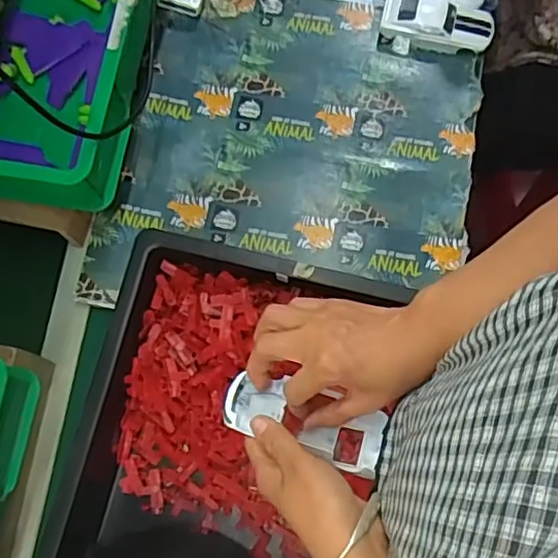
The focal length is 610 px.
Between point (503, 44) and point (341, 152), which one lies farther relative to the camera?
point (503, 44)

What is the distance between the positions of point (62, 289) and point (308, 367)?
380 mm

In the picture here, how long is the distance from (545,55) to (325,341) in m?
0.694

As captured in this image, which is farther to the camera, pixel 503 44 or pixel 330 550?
pixel 503 44

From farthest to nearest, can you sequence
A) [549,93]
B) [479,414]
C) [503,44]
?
[503,44] > [549,93] > [479,414]

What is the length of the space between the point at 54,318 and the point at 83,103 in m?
0.231

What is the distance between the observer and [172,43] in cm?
77.8

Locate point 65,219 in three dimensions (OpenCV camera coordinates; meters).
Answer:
(-0.220, -0.059, 0.663)

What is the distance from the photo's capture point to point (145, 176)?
2.371 feet

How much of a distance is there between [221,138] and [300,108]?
10.1 centimetres

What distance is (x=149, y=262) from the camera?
2.061ft

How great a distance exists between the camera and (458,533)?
24.6cm

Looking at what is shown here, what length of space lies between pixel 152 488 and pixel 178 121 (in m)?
0.416

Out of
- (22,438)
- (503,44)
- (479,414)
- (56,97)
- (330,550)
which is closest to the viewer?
(479,414)

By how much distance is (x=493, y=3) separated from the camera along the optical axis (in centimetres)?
76.5

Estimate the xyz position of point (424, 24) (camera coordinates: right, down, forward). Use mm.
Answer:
(174, -298, 755)

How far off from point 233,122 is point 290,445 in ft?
1.486

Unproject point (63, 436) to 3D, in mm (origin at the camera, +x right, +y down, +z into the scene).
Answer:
(-228, 169, 655)

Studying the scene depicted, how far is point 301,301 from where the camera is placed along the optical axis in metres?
0.463

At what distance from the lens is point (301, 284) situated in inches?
24.12

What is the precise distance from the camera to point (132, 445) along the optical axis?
62.9cm

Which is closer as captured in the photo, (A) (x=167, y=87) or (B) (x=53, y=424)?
(B) (x=53, y=424)

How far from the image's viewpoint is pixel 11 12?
714 mm
